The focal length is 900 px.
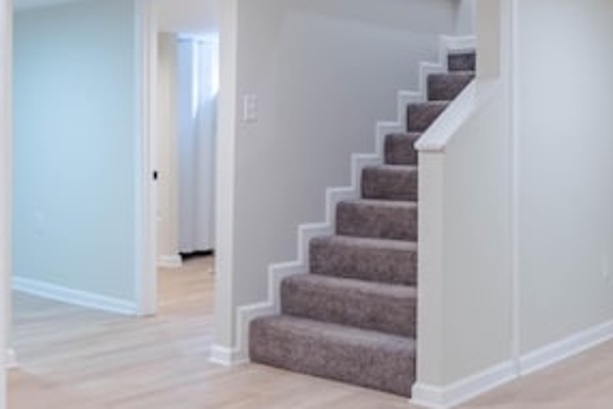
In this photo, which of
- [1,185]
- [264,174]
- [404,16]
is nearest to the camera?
[1,185]

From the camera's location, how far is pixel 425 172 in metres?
4.15

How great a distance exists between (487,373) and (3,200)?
282 cm

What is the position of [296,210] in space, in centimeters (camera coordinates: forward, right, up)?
(524, -6, -3)

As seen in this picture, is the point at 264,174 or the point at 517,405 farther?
the point at 264,174

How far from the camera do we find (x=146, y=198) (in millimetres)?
6035

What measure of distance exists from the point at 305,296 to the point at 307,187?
0.67 m

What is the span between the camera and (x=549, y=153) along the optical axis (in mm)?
4934

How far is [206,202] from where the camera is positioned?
9138 mm

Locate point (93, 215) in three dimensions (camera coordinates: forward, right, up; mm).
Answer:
(6352, -1519, -76)

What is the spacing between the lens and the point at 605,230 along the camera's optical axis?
5.58m

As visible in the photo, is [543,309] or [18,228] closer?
[543,309]

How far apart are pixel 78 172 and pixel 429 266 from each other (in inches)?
127

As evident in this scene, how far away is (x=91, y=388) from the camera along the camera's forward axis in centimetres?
439

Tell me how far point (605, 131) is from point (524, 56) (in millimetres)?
1187

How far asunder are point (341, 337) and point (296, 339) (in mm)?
266

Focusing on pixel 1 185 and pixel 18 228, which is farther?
pixel 18 228

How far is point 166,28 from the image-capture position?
27.2ft

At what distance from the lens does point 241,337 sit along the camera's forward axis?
4.91m

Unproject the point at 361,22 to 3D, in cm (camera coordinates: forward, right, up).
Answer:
(565, 34, 114)

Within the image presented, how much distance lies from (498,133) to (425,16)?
2031mm

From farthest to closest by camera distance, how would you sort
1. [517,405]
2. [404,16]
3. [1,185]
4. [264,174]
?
[404,16]
[264,174]
[517,405]
[1,185]

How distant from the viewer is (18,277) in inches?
277
